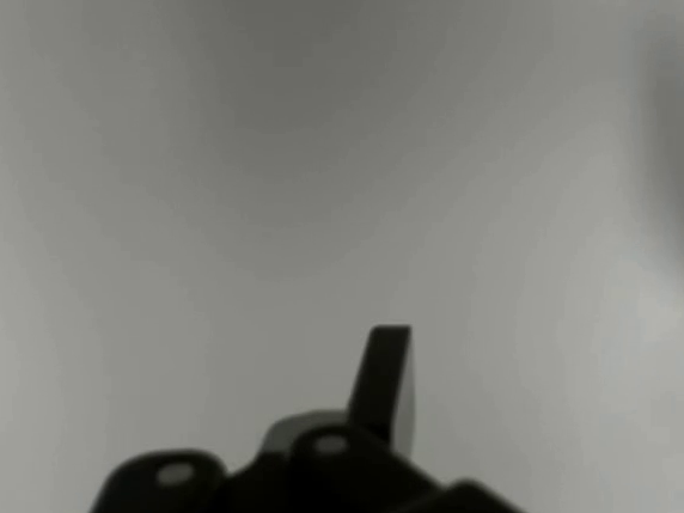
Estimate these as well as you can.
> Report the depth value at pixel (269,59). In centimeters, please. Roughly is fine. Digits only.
32
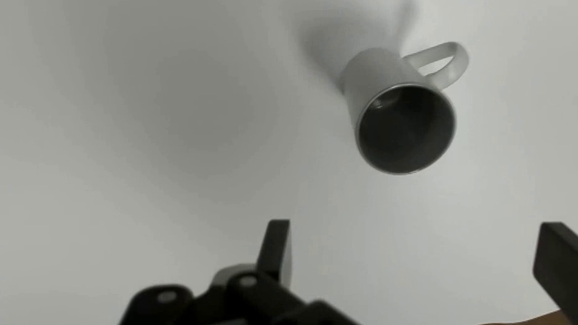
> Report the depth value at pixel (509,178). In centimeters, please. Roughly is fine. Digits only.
56
